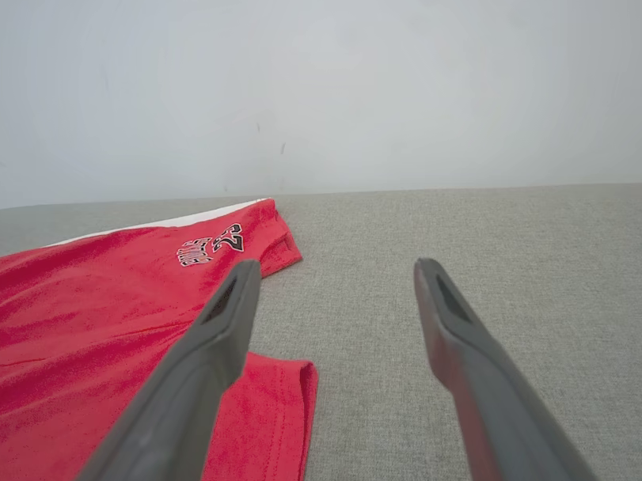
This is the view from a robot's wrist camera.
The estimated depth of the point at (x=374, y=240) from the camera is thirty-four centimetres.
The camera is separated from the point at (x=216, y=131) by sixty-two centimetres.
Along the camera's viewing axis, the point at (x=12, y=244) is forty-four centimetres out.
